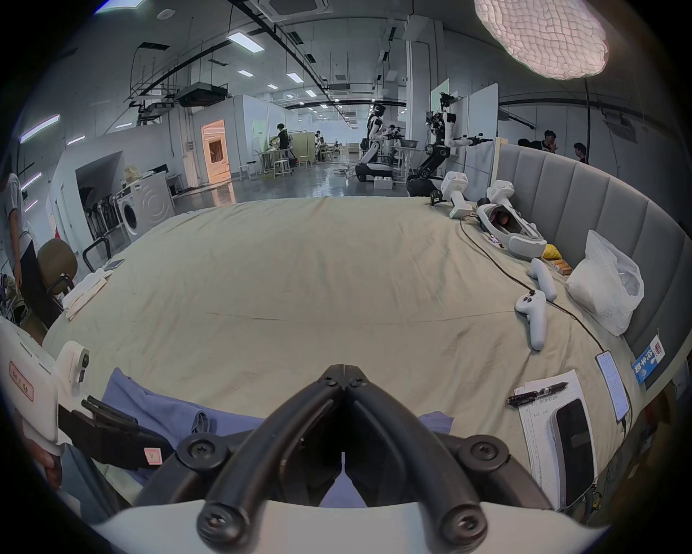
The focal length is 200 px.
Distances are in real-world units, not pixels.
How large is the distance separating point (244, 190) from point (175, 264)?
4317 mm

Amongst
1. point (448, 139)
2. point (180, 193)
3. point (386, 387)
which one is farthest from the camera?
point (180, 193)

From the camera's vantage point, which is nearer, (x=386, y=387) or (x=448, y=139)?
(x=386, y=387)

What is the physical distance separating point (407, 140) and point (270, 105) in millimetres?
5159

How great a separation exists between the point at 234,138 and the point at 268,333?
23.998 ft

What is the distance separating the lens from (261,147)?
17.773 ft

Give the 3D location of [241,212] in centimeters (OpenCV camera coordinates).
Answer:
(-45.8, -28.2, 79.4)

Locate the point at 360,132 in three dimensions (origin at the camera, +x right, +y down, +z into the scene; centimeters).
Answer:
(42.4, -440.8, 524.5)

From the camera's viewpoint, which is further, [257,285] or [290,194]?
[290,194]

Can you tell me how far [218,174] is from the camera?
5.58 metres

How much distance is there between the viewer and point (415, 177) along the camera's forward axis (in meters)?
2.32

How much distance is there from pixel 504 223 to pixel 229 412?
91.8 centimetres

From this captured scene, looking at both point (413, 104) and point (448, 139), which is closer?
point (448, 139)

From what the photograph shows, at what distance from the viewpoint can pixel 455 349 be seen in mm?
257

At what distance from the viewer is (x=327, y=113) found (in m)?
5.06

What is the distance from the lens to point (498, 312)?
306mm

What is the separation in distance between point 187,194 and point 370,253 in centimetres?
693.6

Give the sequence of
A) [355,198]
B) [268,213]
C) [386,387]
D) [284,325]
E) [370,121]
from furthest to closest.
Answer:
[370,121]
[355,198]
[268,213]
[284,325]
[386,387]

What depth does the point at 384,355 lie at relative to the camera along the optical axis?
0.26 metres

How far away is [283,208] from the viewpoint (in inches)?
31.26

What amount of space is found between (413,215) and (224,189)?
5.31m

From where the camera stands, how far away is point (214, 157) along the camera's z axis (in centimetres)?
537.4

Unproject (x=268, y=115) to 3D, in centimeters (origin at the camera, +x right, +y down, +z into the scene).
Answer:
(-253.2, -528.8, 499.3)
